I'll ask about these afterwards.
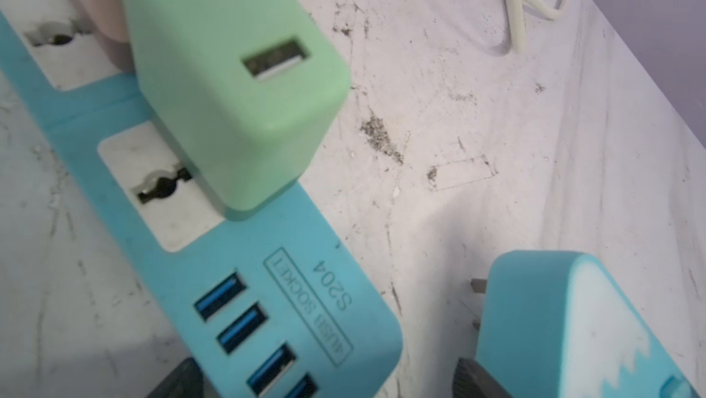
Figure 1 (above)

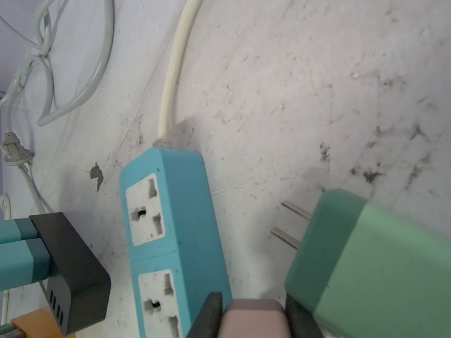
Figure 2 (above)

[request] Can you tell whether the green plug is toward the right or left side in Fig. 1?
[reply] left
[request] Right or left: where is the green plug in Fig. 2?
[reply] right
